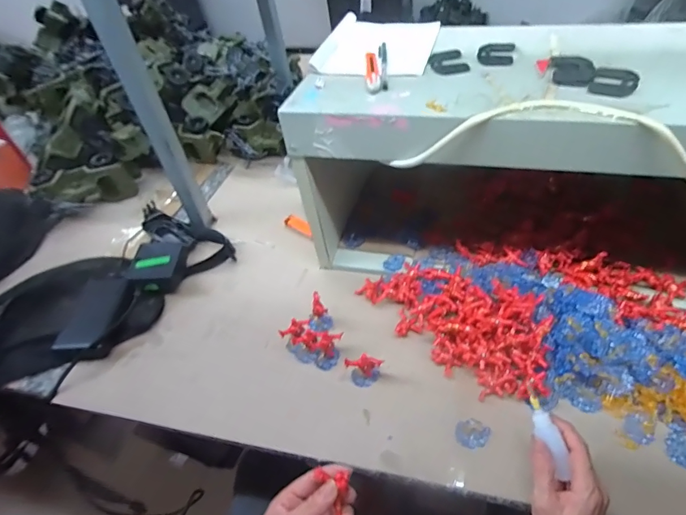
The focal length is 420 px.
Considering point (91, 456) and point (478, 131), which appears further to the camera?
point (91, 456)

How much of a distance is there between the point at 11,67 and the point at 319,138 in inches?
38.15

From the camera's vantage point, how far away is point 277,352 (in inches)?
24.48

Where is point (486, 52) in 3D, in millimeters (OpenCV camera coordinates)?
(197, -279, 563)

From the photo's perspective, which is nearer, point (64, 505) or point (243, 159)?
point (243, 159)

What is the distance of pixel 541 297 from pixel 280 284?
0.399m

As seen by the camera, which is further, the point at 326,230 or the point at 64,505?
the point at 64,505

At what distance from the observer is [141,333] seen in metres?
0.671

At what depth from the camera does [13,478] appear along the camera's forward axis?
113.9 centimetres

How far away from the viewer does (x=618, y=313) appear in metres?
0.526

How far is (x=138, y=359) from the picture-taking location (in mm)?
637

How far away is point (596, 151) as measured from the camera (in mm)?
441

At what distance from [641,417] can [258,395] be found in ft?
1.559

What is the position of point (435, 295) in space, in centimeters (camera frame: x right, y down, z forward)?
(13.6, 5.5, 61.0)

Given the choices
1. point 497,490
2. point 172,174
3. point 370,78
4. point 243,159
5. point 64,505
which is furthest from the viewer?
point 64,505

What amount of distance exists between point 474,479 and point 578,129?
15.49 inches

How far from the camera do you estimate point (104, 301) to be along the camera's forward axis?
680 millimetres

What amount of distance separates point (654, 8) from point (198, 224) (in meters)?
2.114

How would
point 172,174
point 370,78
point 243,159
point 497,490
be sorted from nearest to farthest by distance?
1. point 497,490
2. point 370,78
3. point 172,174
4. point 243,159

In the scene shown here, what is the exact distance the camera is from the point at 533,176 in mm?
706

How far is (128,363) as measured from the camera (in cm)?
63.6

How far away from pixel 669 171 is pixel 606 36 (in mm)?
248

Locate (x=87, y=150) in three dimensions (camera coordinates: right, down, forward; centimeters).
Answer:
(-55.1, -23.4, 97.8)
